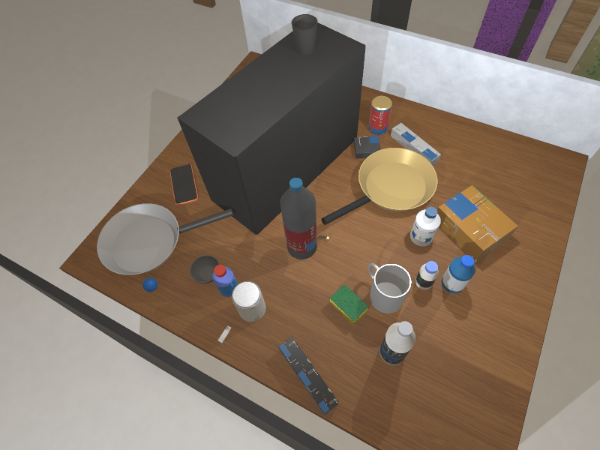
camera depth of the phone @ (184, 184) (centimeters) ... 136.1
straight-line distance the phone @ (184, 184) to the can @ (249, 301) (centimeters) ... 52.1
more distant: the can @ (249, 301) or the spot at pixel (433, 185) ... spot at pixel (433, 185)
